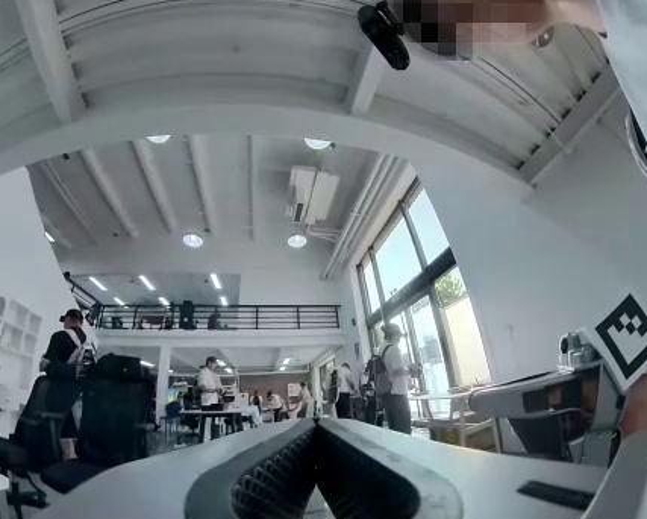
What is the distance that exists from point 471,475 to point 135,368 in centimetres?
195.3

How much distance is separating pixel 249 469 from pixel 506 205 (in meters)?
2.997

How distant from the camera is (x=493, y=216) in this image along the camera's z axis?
233.5 cm

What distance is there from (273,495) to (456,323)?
370.3 centimetres

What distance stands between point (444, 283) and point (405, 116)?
8.657 ft

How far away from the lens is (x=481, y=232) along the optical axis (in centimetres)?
248.8

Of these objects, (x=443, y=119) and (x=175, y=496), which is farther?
(x=443, y=119)

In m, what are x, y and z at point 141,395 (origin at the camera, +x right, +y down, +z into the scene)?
(-1.239, 0.855, 1.095)

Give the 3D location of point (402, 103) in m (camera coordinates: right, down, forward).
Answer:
(0.632, -1.285, 1.722)

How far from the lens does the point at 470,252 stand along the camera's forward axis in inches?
102.81

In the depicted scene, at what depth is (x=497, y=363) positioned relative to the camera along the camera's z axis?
6.392 feet

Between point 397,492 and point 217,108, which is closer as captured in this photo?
point 397,492

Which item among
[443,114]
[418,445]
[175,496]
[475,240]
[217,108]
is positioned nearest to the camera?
[175,496]

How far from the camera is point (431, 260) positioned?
3711 mm

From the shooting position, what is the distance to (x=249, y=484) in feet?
0.151

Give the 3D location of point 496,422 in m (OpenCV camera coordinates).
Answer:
(1.739, 1.488, 1.564)

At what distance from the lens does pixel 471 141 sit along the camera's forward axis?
1849 mm

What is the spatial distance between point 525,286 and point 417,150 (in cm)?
164.0

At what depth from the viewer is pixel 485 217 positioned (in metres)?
2.442

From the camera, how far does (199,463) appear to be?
4.8cm

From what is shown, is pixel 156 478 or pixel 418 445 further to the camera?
pixel 418 445

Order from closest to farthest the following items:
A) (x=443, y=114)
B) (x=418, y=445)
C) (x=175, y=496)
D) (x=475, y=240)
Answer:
(x=175, y=496), (x=418, y=445), (x=443, y=114), (x=475, y=240)
